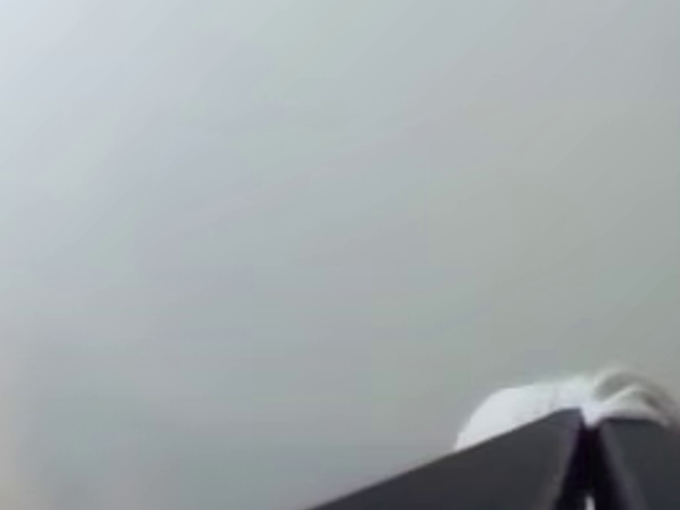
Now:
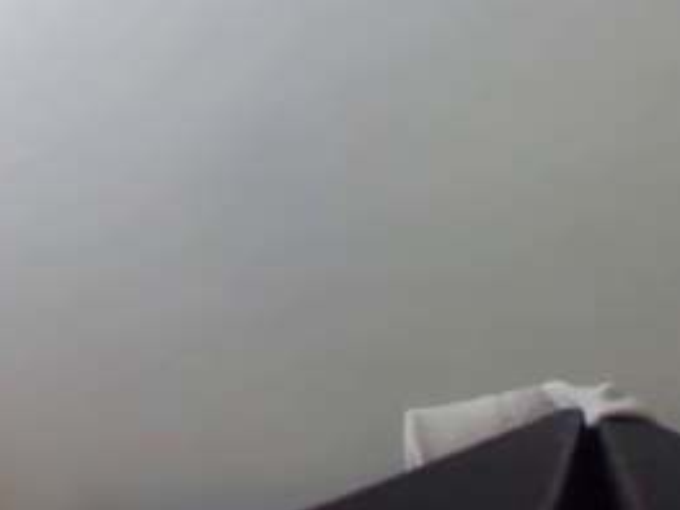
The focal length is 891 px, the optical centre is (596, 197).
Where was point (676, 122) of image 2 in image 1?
[615, 108]
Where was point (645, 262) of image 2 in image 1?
[587, 264]
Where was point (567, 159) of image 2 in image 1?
[494, 152]
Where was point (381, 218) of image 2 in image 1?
[294, 223]
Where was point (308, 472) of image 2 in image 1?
[243, 490]
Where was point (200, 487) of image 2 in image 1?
[136, 506]
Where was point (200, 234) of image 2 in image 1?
[108, 245]
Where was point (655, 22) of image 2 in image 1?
out of view
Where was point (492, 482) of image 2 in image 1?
on the gripper
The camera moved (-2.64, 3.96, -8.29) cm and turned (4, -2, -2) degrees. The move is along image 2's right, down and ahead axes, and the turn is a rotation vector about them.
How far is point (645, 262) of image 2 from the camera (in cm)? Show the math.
Match in image 1: (587, 264)
Lens distortion: small
Corrected for the turn = (587, 264) rotated by (-4, 2, 2) degrees = (615, 327)
Shift in y = 327 - 262 = 65 px
Pixels from centre = 327 - 197 = 130 px
Depth = (focal length · move down - pixels from centre · move ahead) / shift = (891 · 3.96 - 130 · (-8.29)) / 65 = (3528.36 - (-1077.7)) / 65 = 4606.06 / 65 = 70.9 cm
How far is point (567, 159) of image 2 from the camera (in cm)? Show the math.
Match in image 1: (494, 152)
Lens distortion: small
Corrected for the turn = (494, 152) rotated by (-4, 2, 2) degrees = (526, 211)
Shift in y = 211 - 159 = 52 px
Pixels from centre = 211 - 197 = 14 px
Depth = (focal length · move down - pixels from centre · move ahead) / shift = (891 · 3.96 - 14 · (-8.29)) / 52 = (3528.36 - (-116.06)) / 52 = 3644.42 / 52 = 70.1 cm
